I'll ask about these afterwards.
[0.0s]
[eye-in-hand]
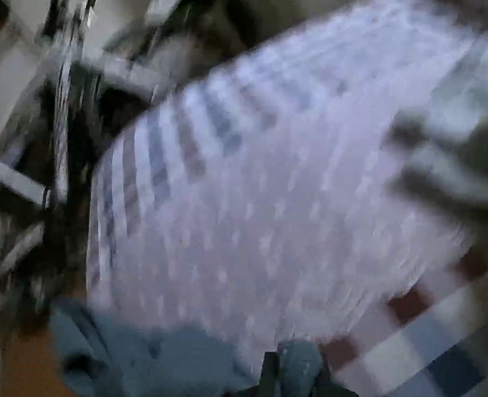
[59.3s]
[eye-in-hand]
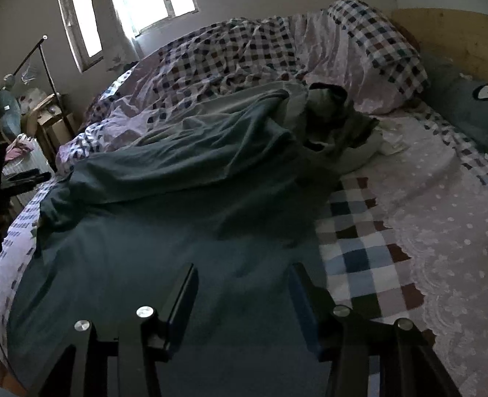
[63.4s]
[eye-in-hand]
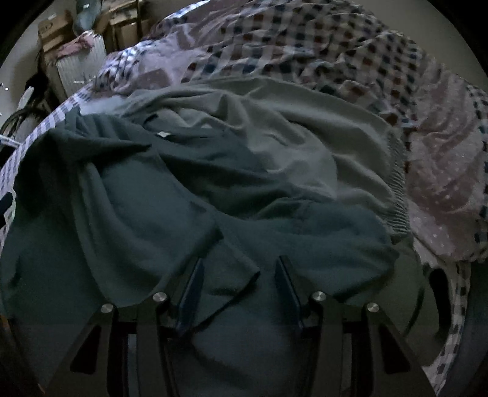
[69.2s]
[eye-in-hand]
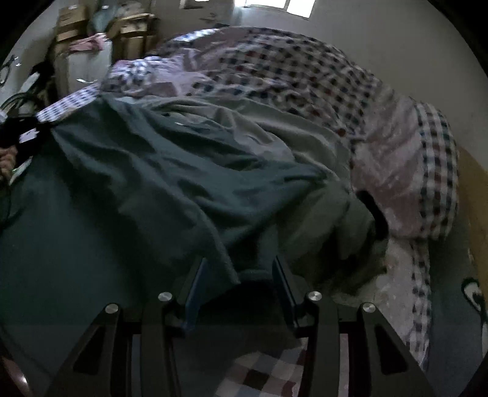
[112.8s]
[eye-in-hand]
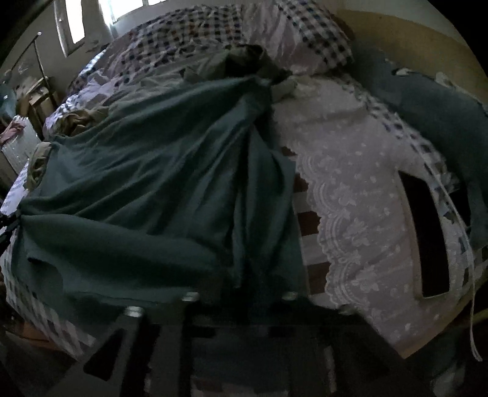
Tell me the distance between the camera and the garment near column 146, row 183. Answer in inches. About 7.4 inches.
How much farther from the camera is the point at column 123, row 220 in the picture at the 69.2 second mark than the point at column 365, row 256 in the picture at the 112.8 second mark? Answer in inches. 2.3 inches.
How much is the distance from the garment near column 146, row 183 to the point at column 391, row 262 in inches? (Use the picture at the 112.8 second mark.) About 10.3 inches.
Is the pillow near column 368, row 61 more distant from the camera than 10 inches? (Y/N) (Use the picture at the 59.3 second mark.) Y.
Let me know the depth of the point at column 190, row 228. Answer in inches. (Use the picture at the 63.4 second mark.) About 5.7 inches.
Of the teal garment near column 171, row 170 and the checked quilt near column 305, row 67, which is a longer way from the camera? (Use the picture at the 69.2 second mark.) The checked quilt.
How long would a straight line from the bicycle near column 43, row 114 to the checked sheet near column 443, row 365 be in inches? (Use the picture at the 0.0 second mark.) About 67.4 inches.
